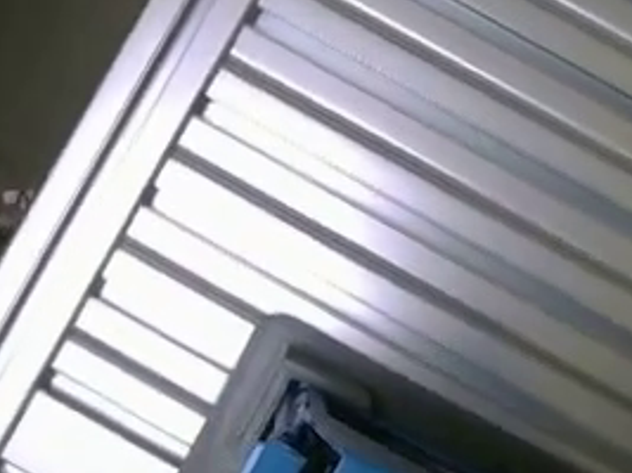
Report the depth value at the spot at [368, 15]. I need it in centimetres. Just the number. 35.9
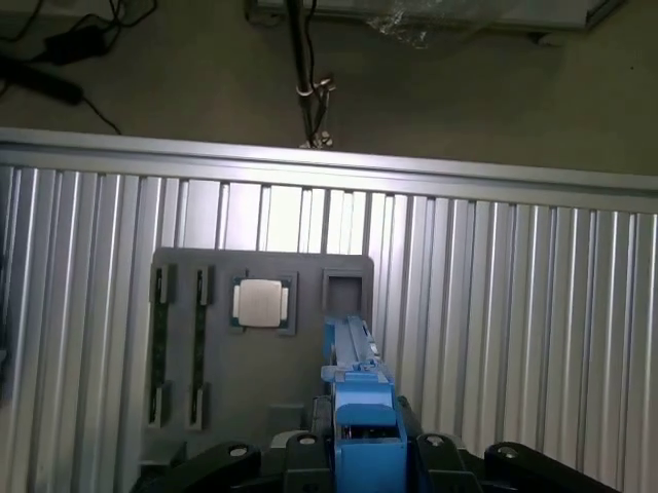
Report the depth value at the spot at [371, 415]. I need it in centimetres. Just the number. 10.5
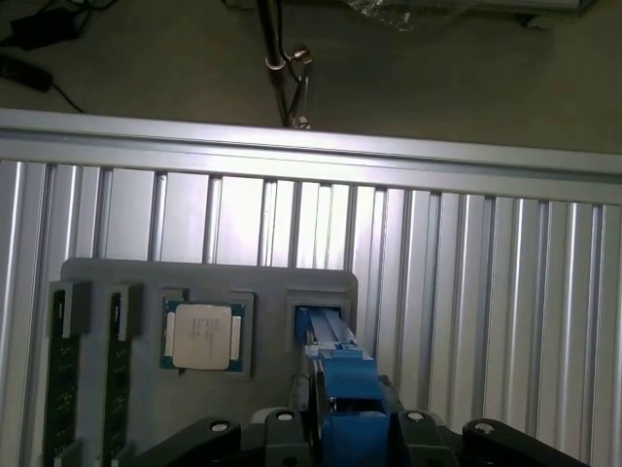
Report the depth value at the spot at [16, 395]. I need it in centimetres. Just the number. 26.5
